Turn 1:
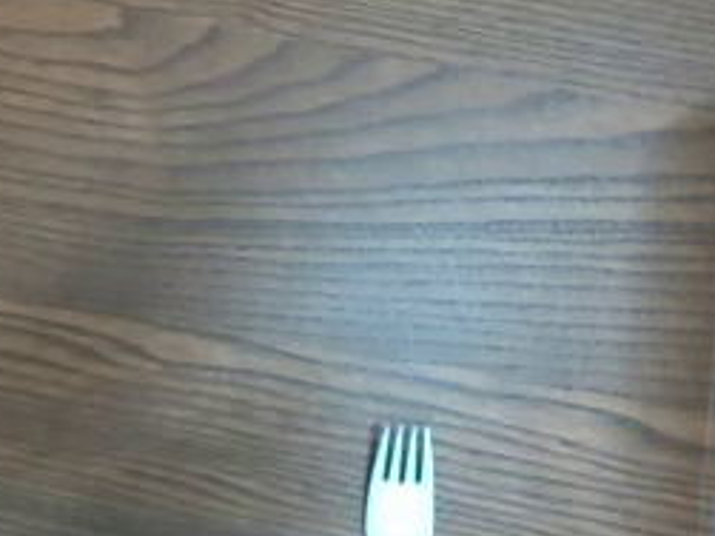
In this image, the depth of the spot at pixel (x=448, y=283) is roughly thirty-seven centimetres.
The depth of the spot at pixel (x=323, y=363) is thirty-six centimetres.
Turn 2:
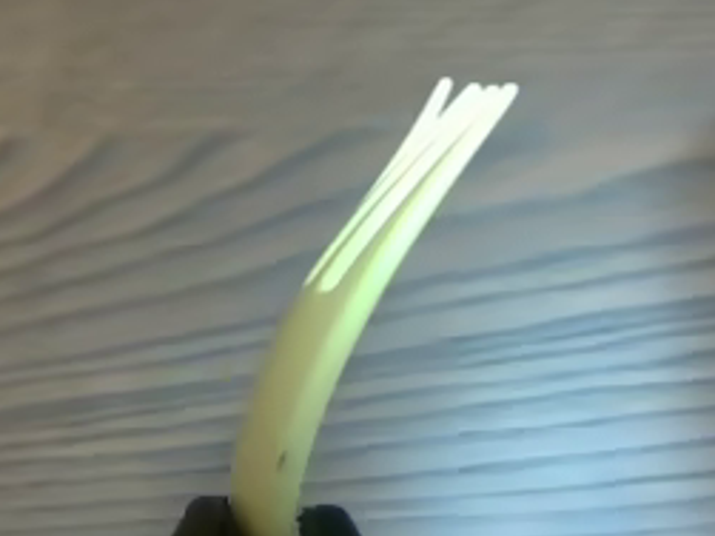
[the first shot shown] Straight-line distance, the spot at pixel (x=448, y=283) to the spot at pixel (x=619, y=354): seven centimetres.
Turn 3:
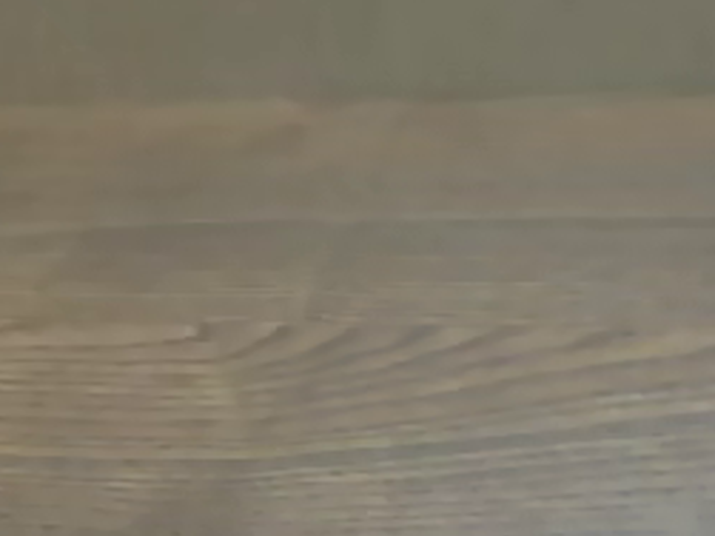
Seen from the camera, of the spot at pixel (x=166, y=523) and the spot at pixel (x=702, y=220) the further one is the spot at pixel (x=702, y=220).
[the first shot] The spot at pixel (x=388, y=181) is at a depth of thirty-seven centimetres.
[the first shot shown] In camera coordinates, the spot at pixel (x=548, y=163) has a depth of thirty-eight centimetres.
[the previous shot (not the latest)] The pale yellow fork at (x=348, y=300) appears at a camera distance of ten centimetres.
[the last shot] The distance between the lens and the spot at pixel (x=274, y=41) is fifty-nine centimetres.
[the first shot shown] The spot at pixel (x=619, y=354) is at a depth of thirty-eight centimetres.
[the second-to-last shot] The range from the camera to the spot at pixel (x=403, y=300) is twenty-five centimetres.
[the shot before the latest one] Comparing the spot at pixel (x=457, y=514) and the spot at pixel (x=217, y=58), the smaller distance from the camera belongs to the spot at pixel (x=457, y=514).
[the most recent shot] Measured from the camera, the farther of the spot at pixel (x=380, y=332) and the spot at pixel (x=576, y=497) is the spot at pixel (x=380, y=332).
